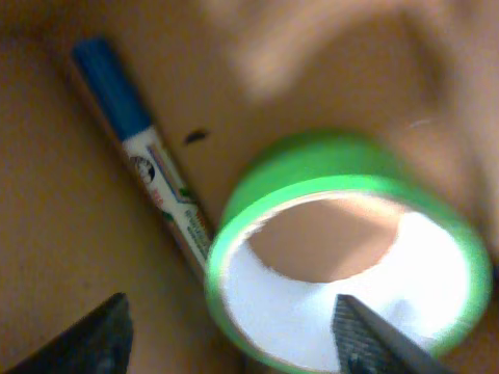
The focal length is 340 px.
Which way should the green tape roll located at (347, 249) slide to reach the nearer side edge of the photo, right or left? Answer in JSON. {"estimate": "right"}
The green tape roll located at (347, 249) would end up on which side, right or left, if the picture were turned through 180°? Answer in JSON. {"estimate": "left"}
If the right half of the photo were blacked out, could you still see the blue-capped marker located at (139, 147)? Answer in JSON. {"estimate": "yes"}
